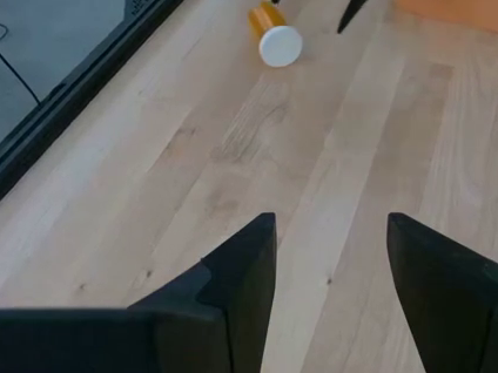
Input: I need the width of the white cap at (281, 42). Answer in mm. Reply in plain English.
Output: The white cap at (281, 42) is approximately 44mm in width.
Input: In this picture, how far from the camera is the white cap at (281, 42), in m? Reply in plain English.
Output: In this image, the depth of the white cap at (281, 42) is roughly 0.391m.
